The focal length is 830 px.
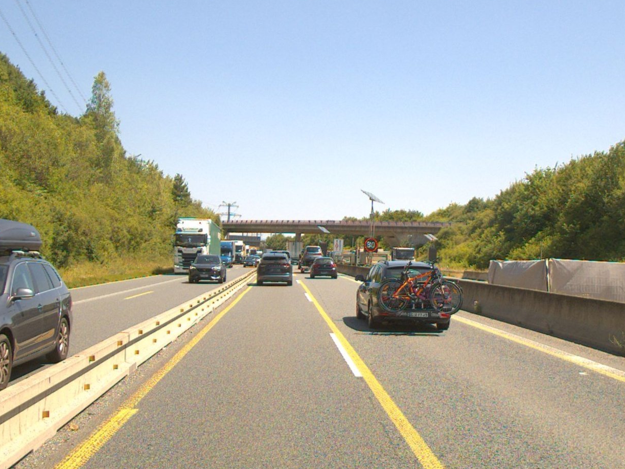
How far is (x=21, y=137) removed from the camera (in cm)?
4919

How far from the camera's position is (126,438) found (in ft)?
22.5

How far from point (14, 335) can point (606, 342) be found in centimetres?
1011

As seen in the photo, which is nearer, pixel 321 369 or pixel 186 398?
pixel 186 398

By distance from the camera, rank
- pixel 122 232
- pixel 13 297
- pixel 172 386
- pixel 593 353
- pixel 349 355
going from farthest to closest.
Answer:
pixel 122 232
pixel 593 353
pixel 349 355
pixel 13 297
pixel 172 386

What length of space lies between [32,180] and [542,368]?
44969mm

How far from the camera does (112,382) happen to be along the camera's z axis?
900cm

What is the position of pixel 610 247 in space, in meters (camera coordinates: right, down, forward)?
(27.85, 1.19, 77.48)

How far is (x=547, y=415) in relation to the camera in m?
8.15

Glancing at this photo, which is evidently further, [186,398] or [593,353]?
[593,353]

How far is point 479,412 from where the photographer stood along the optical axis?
27.1 ft

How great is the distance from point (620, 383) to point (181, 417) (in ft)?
18.6

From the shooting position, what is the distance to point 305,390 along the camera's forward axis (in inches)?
370

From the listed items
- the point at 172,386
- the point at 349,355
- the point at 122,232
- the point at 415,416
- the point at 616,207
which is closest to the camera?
the point at 415,416

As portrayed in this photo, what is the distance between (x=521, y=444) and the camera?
6.84m

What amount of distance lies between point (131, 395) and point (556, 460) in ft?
15.4

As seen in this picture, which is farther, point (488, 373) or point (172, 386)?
point (488, 373)

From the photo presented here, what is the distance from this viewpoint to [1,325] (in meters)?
9.45

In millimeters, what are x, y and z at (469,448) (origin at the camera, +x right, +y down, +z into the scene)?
(1262, 1635, 6596)

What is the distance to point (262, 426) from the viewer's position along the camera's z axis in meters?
7.35

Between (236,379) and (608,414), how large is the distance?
4347 millimetres

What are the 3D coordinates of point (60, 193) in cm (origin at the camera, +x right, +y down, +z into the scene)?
(-1564, -242, 5114)

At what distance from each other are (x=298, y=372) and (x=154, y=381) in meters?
1.95
